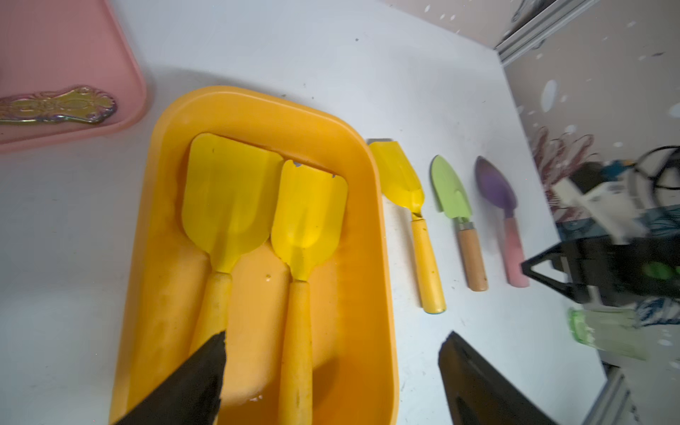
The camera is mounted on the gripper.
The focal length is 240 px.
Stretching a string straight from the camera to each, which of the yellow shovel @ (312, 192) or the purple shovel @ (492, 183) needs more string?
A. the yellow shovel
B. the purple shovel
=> B.
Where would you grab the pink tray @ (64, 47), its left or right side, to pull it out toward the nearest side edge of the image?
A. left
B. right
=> A.
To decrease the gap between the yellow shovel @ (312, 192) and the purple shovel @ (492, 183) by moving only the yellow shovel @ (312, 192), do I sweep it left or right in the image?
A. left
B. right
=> B.
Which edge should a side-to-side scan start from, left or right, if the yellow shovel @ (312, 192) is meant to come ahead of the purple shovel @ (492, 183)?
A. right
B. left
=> B.
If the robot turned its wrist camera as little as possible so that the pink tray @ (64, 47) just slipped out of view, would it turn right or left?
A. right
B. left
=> A.
